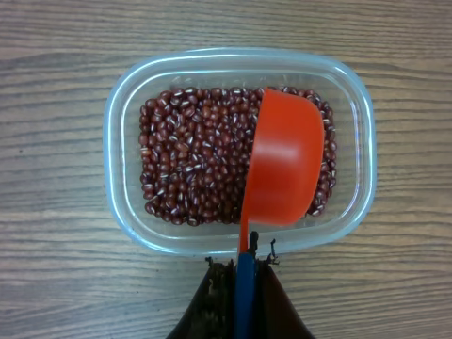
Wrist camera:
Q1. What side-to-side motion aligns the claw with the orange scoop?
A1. right by 1.5 cm

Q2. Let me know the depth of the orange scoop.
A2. approx. 14.3 cm

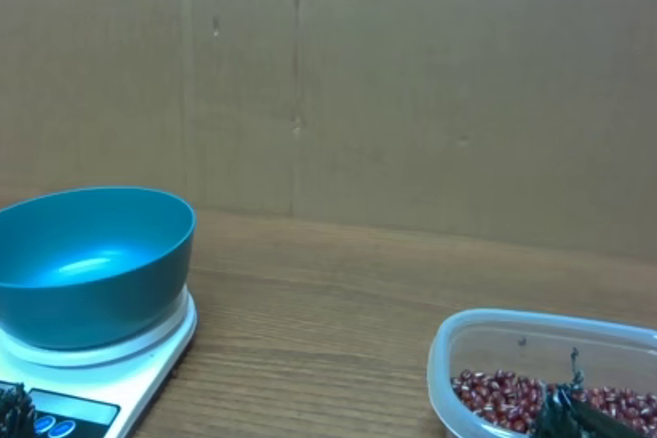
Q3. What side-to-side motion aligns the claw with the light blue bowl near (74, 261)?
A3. left by 18.4 cm

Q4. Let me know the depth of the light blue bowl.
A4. approx. 44.7 cm

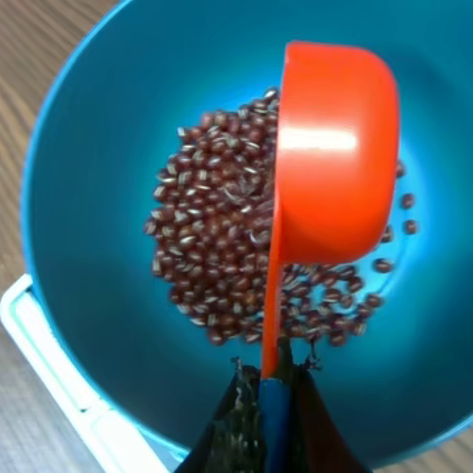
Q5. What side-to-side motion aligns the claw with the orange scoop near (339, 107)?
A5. right by 1.2 cm

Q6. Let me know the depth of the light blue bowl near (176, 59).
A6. approx. 16.9 cm

